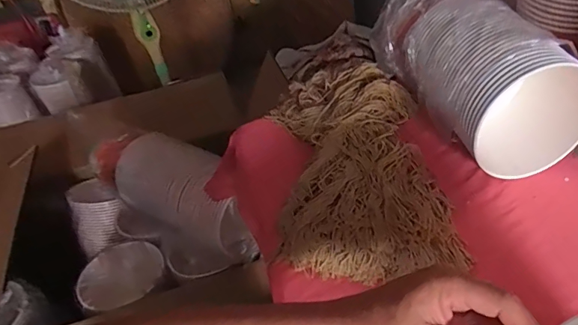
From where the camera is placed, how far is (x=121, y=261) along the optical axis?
0.98 meters

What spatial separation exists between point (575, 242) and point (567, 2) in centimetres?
31.7

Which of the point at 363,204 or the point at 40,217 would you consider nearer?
the point at 363,204

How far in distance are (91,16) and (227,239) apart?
1588mm

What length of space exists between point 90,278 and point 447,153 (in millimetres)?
763

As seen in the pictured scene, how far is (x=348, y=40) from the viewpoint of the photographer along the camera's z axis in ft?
4.17

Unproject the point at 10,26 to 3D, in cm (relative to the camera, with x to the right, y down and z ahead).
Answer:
(-132.5, -65.3, 243.8)

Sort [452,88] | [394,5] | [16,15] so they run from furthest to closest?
[16,15] → [394,5] → [452,88]

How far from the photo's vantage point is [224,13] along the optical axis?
257.5cm

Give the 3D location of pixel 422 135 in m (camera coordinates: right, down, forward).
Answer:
(0.198, -0.039, 0.637)

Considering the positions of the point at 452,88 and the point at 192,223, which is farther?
the point at 192,223

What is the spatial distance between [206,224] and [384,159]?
1.467 feet

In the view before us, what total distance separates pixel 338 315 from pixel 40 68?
1.81 meters

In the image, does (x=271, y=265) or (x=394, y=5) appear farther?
(x=394, y=5)

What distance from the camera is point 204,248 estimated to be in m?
0.91

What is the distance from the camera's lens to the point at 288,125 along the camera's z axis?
2.296 ft

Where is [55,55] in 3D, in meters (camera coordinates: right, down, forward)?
(-0.883, -0.408, 1.908)

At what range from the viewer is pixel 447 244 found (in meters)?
0.47

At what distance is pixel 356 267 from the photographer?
1.594 feet

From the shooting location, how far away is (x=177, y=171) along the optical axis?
960 millimetres

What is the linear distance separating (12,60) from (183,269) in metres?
1.39

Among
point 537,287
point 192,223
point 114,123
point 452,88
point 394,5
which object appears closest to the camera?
point 537,287

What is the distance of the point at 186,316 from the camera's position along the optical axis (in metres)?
0.41
